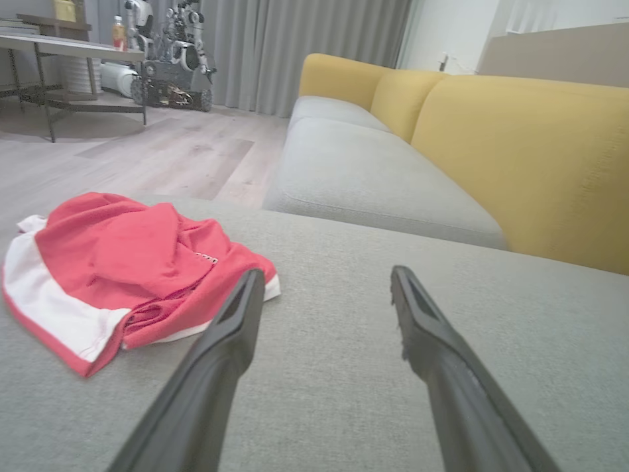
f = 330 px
Looking at this photo, is the yellow backrest at (565,162) or the table at (61,46) farther from where the picture was taken?
The table is further away.
Ranking point (311,109) and point (123,103) by distance from the camera, which comes out farther?
The farther one is point (123,103).
Any idea how far the yellow backrest at (565,162) is from the table at (61,46)?
Roughly 2.11 meters.
If I drew a straight line from point (423,59) to point (123,103), how long would it be?
Somewhere around 2.47 meters.
